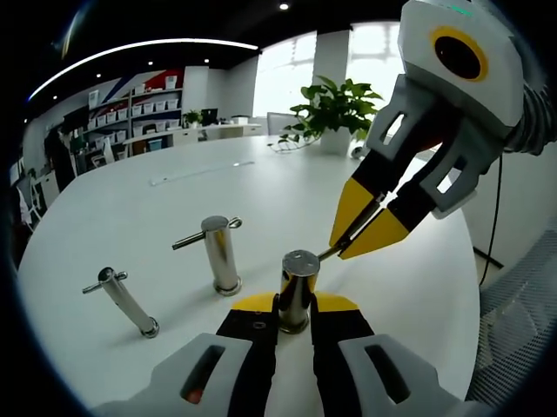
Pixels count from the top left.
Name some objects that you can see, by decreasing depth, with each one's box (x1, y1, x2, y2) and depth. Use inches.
1. white storage bin: [165, 76, 178, 89]; 126.2 in
2. green potted plant: [184, 109, 202, 129]; 101.9 in
3. gray mesh chair: [267, 112, 299, 135]; 60.5 in
4. green potted plant: [278, 76, 382, 156]; 25.8 in

